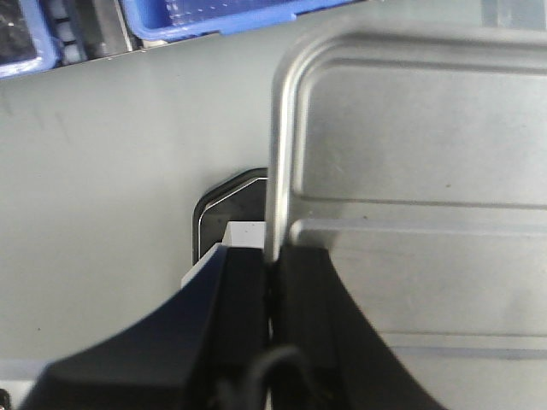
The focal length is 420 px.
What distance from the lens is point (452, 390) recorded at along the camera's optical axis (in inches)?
6.20

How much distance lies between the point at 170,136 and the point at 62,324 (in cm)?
55.3

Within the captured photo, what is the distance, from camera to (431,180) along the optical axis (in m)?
0.13

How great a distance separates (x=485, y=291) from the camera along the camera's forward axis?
5.58 inches

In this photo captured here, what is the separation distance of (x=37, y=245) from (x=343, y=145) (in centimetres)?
103.2

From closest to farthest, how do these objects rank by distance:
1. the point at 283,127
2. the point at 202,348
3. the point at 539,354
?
the point at 202,348 → the point at 283,127 → the point at 539,354

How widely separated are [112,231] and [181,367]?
3.142ft

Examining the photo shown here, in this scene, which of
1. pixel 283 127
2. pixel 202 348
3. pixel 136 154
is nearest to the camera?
pixel 202 348

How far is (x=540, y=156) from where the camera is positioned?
12.7cm

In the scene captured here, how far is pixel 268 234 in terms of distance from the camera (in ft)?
0.41

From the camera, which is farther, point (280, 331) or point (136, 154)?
point (136, 154)

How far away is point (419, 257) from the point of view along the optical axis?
0.14 m

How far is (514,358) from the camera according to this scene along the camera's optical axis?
0.504 feet

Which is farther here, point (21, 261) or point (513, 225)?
point (21, 261)

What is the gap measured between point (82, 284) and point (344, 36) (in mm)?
1036

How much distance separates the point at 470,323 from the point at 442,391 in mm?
31

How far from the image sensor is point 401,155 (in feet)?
0.41

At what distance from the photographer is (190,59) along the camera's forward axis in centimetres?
95.8

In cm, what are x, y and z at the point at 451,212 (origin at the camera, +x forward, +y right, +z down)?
(13.2, 5.9, 0.8)

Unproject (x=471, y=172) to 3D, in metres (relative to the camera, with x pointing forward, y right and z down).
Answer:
(0.128, 0.063, -0.004)

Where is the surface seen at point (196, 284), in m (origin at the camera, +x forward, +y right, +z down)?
(0.099, -0.016, 0.024)

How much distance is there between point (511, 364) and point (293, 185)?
0.11 metres

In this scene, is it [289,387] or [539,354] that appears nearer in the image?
[289,387]
